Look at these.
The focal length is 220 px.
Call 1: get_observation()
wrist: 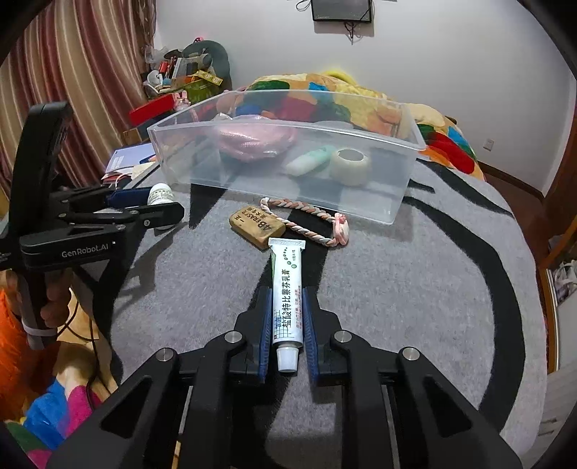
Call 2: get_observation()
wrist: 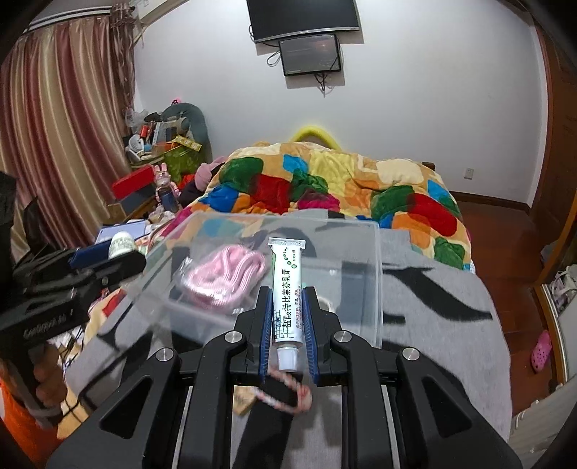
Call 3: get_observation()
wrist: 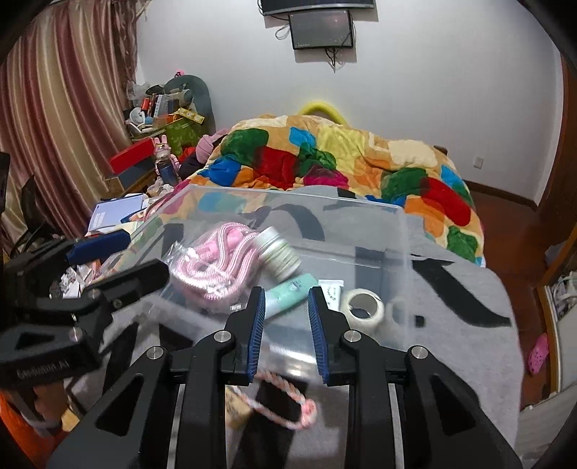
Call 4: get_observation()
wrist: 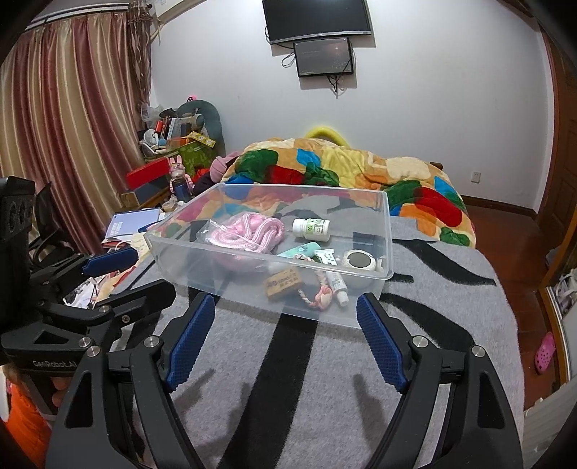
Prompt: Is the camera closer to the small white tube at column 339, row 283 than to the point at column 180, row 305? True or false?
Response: true

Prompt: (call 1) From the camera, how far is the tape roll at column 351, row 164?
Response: ~146 millimeters

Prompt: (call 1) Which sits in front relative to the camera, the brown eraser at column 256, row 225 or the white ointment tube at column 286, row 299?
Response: the white ointment tube

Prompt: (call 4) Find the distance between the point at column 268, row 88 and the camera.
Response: ~1459 millimeters

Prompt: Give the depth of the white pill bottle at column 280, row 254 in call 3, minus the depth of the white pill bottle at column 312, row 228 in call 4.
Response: -72 millimeters

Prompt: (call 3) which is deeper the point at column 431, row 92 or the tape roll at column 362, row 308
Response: the point at column 431, row 92

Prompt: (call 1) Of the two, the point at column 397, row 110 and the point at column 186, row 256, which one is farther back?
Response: the point at column 397, row 110

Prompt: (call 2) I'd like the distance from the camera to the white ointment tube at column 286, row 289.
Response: ~122 millimeters

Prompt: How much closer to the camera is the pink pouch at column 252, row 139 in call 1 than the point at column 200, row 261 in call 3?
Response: 46 millimeters

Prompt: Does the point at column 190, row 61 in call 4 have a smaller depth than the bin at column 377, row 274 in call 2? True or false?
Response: false

